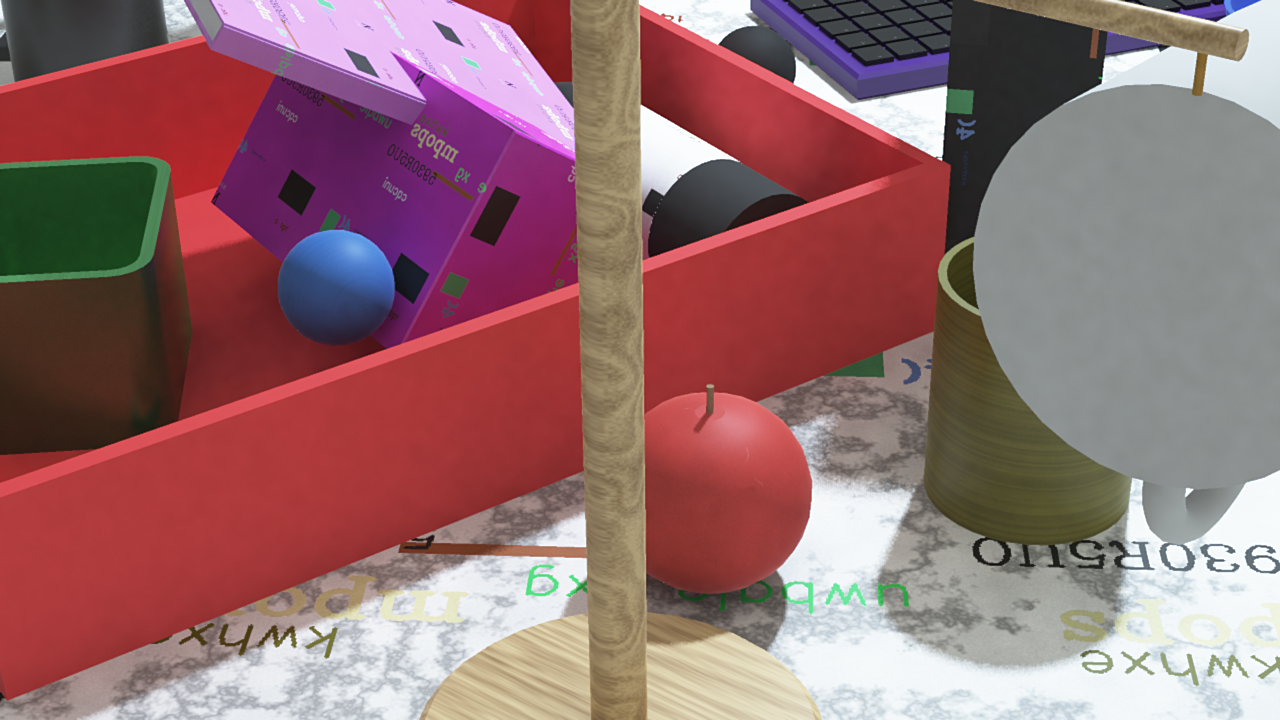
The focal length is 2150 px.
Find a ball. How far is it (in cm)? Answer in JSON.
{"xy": [336, 287], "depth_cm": 77.0}
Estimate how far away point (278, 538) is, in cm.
72.6
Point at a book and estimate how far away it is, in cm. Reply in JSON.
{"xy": [366, 64], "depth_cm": 81.5}
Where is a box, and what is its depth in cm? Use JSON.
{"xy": [414, 196], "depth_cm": 80.9}
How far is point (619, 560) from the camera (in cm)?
60.7
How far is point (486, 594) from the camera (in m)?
0.734
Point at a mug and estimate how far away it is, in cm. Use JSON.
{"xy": [1149, 275], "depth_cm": 46.1}
